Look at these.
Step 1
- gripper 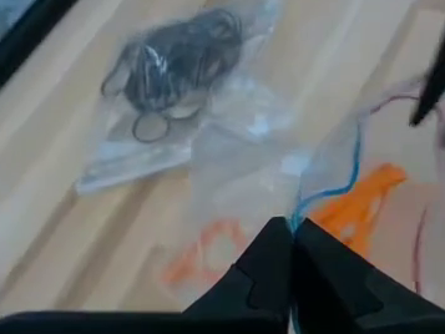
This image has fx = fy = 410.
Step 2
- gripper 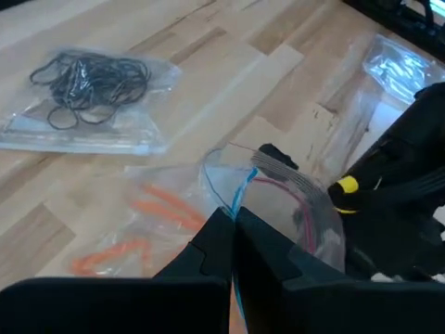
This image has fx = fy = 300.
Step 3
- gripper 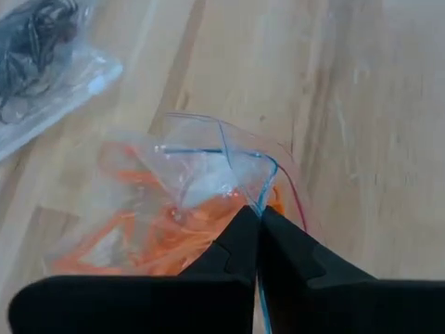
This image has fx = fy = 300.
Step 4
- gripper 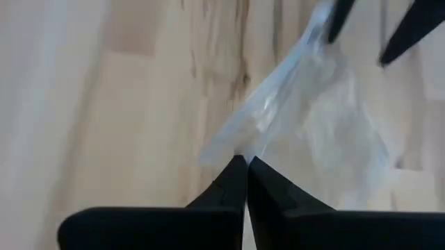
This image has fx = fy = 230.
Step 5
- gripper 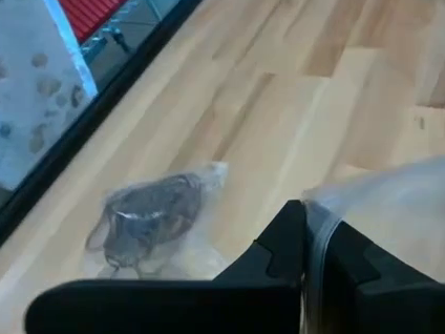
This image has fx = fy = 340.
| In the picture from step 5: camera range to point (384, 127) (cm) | 30.8 |
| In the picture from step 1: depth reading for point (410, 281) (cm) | 21.0 |
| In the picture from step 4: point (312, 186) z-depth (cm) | 18.8 |
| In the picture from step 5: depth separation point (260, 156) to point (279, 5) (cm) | 15.1 |
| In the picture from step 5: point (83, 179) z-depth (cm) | 42.0 |
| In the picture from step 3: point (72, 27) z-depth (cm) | 25.3 |
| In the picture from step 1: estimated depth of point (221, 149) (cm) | 27.9 |
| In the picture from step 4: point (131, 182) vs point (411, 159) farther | point (411, 159) |
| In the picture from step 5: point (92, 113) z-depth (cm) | 47.5 |
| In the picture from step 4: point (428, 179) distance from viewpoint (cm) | 20.0 |
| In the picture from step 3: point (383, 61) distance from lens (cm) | 18.7 |
